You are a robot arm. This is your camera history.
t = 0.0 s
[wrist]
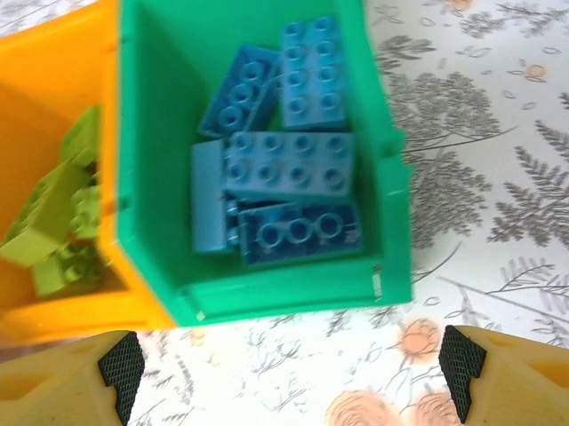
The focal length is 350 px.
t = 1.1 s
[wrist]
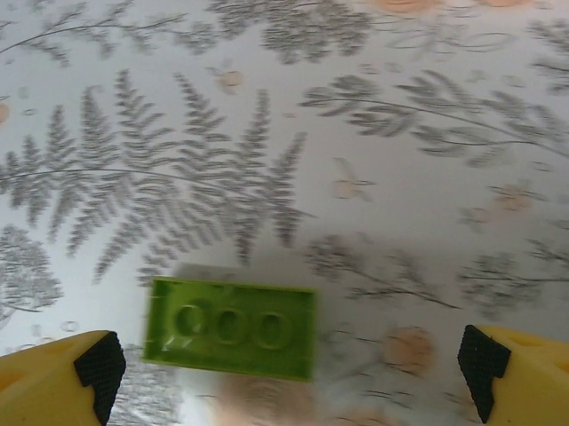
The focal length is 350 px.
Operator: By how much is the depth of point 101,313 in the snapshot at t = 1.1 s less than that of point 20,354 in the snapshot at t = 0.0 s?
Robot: 0.100 m.
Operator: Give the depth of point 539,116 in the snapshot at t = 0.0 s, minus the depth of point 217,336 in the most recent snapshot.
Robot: 0.060 m.
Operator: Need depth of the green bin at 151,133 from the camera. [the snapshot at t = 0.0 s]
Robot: 0.170 m.
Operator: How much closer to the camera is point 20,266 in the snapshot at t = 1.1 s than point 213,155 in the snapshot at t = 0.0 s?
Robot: 0.039 m.
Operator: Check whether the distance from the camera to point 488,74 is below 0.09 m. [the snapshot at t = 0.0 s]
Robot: Nope.
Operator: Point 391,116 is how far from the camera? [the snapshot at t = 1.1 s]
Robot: 0.145 m.
